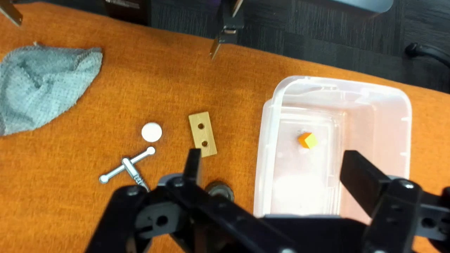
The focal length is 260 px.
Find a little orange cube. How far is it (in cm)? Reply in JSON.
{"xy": [307, 140], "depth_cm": 53.2}
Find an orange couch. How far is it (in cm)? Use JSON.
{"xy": [63, 182], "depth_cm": 46.1}
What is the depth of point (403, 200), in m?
0.10
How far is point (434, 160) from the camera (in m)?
0.66
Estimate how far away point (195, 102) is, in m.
0.51
